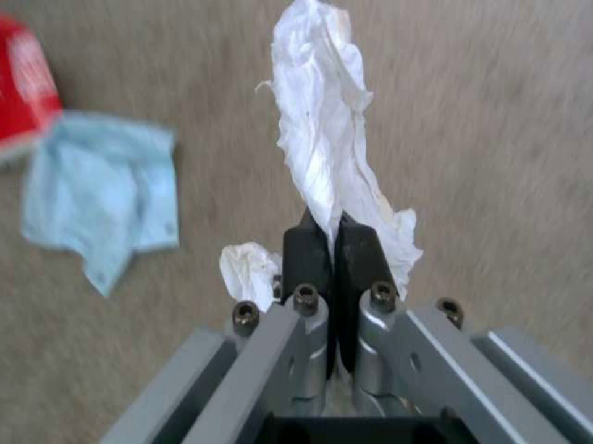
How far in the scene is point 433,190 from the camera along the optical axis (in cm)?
23.8

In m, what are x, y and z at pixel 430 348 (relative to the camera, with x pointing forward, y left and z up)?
(0.072, -0.032, -0.023)

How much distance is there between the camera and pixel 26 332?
0.231m

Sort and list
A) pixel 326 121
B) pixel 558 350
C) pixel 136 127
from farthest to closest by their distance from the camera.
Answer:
1. pixel 136 127
2. pixel 558 350
3. pixel 326 121

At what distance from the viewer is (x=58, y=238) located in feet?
0.784

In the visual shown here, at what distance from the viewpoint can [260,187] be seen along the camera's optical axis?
0.816 feet

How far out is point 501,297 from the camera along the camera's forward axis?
0.708ft

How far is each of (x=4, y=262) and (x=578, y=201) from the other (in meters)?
0.455

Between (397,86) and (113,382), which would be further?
(397,86)

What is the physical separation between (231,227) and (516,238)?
0.717 ft

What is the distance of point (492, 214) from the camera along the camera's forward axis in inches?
9.06

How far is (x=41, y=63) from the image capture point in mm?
259

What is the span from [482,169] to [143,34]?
0.323 meters

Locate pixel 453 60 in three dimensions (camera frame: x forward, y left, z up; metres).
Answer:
(0.263, -0.137, 0.108)

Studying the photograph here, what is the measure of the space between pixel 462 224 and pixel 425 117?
74 mm

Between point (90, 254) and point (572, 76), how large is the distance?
0.408 metres

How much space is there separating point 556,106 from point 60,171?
402 mm

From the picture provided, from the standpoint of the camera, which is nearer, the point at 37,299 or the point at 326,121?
the point at 326,121

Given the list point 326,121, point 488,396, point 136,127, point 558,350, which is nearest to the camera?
point 488,396

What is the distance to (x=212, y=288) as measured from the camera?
231 millimetres

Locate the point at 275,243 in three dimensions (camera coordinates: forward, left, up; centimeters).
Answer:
(23.6, 1.7, -1.2)

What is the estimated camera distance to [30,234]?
0.238 m

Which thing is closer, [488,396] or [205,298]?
[488,396]
